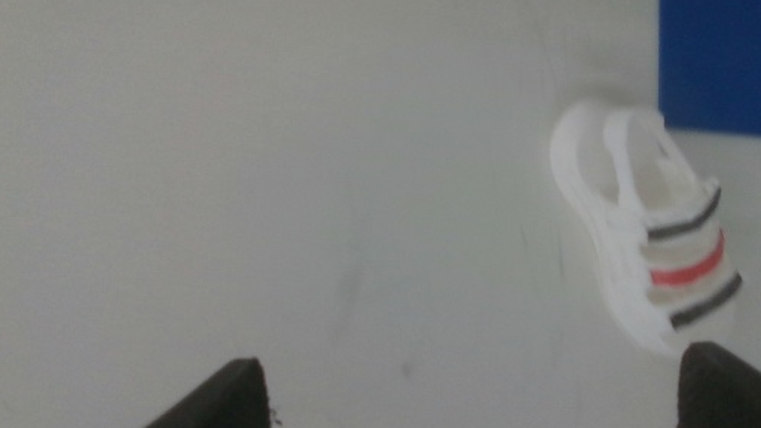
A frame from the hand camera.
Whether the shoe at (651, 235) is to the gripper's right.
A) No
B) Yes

B)

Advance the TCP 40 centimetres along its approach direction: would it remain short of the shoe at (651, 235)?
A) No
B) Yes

A)

